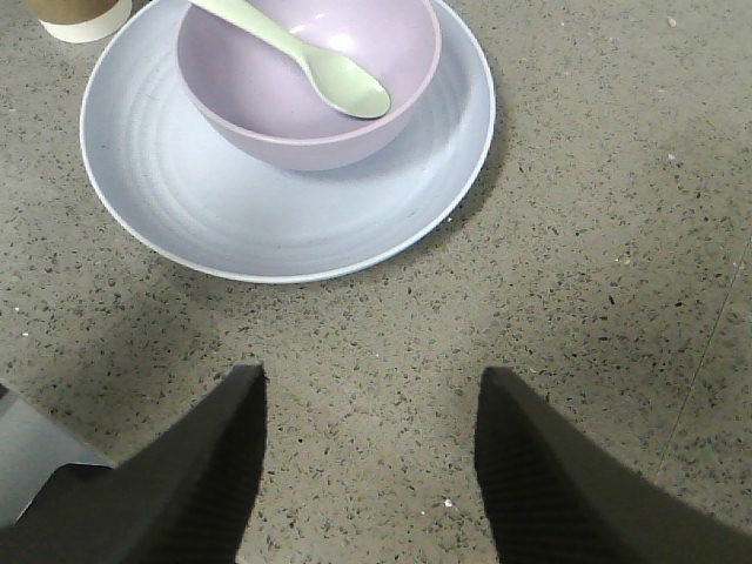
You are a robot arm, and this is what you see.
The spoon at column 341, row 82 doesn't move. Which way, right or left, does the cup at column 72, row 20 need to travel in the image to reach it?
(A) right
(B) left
(A)
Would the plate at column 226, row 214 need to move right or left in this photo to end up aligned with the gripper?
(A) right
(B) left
(A)
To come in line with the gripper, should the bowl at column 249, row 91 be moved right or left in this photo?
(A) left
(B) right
(B)
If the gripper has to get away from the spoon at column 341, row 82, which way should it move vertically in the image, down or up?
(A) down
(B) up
(A)
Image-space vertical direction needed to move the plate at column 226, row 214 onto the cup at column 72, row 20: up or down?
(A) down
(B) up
(B)
